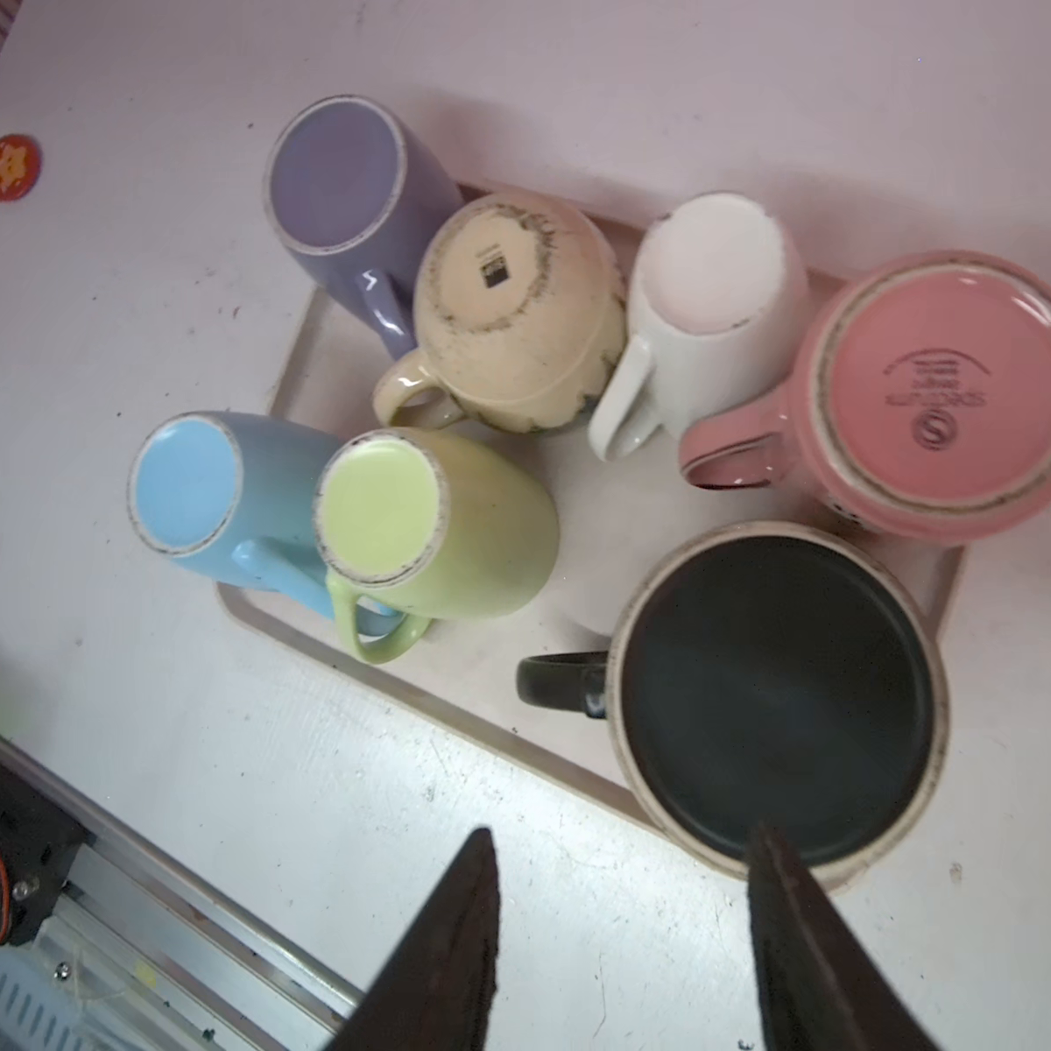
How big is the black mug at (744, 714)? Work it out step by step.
Actual span ≈ 10.1 cm
Opposite edges: (649, 817), (881, 567)
Span in the image = √((881 − 649)² + (817 − 567)²) = 341 px
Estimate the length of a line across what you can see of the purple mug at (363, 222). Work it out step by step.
Actual span ≈ 7.8 cm
Opposite edges: (310, 276), (432, 154)
Span in the image = √((432 − 310)² + (276 − 154)²) = 173 px
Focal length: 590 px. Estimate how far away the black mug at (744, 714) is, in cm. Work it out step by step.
Depth = focal length × actual span ÷ span in the image = 590 × 10.1 ÷ 341 = 17.5 cm
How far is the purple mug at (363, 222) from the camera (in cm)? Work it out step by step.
Depth = focal length × actual span ÷ span in the image = 590 × 7.8 ÷ 173 = 26.6 cm
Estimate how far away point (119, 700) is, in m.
0.362
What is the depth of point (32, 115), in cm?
44.0
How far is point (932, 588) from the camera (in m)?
0.275
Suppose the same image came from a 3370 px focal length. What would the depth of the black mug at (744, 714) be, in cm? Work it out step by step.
Depth = focal length × actual span ÷ span in the image = 3370 × 10.1 ÷ 341 = 99.8 cm
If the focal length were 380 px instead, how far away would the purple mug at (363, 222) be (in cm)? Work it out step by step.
Depth = focal length × actual span ÷ span in the image = 380 × 7.8 ÷ 173 = 17.1 cm
